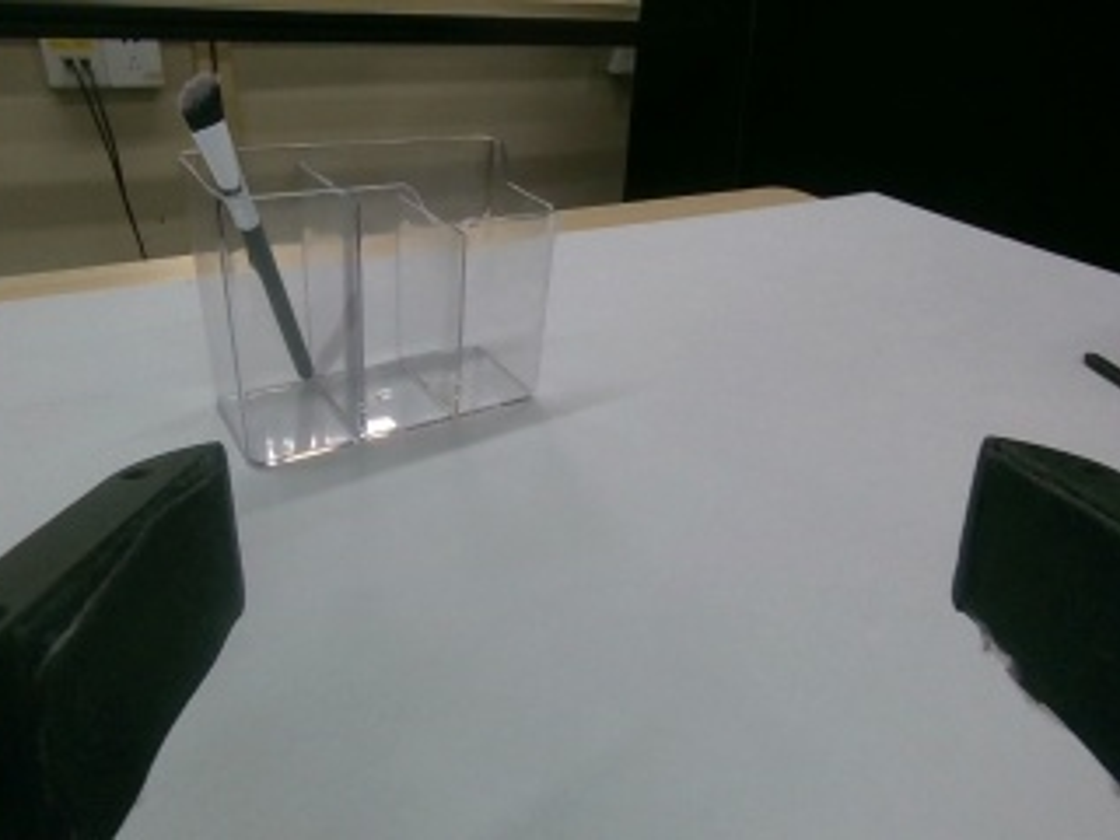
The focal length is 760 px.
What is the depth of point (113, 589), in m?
0.06
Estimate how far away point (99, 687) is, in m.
0.06
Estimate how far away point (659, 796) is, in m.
0.18
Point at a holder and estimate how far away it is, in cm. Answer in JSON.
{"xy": [411, 236], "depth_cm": 26.3}
